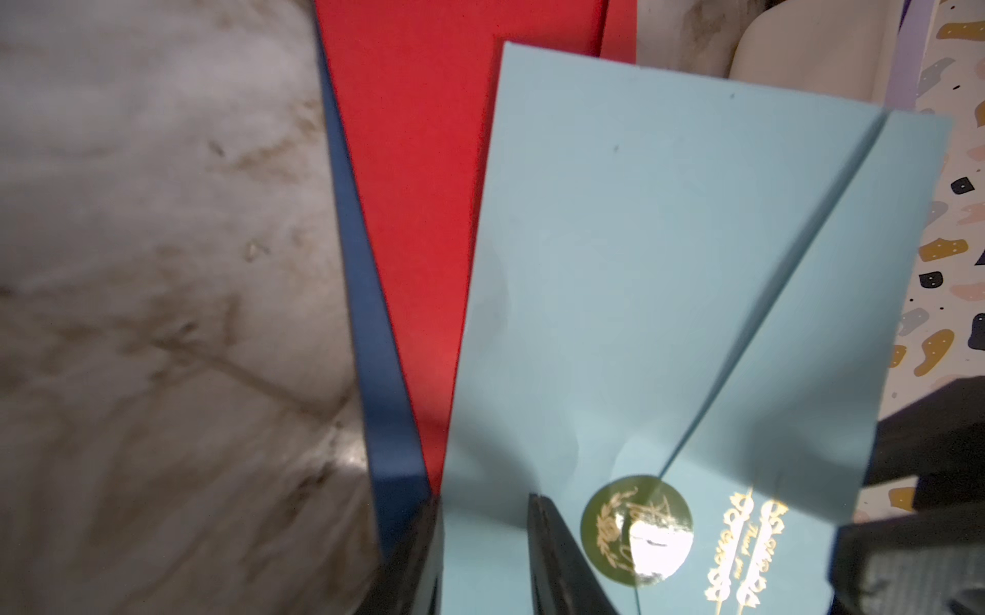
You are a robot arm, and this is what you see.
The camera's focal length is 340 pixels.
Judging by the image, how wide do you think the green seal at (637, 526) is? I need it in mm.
31 mm
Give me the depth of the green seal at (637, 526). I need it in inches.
3.7 in
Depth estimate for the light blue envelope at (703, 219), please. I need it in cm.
8.6 cm
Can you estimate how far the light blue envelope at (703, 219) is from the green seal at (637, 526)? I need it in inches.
3.1 in
